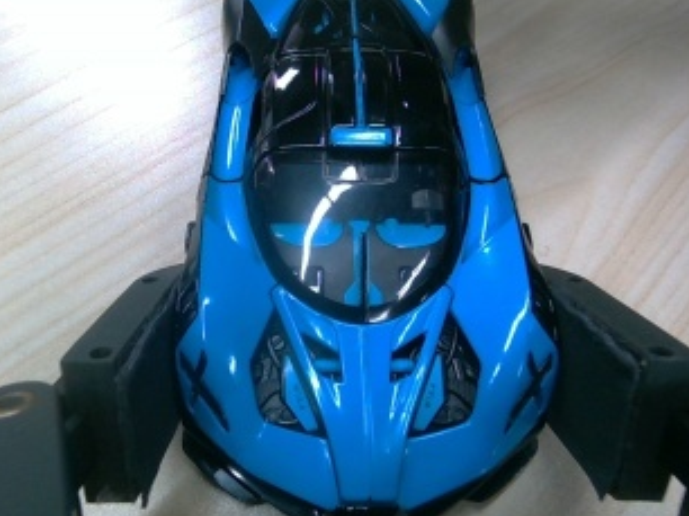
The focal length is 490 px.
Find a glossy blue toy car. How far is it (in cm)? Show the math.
Location: (365, 350)
Opposite edges: (188, 264), (534, 264)
Apparent size = 534 - 188 = 346 px
True size ≈ 5.7 cm
Depth = focal length · true size / apparent size = 490 · 5.7 / 346 = 8.1 cm
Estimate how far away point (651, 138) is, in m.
0.138
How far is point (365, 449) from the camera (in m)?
0.069
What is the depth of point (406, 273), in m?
0.079
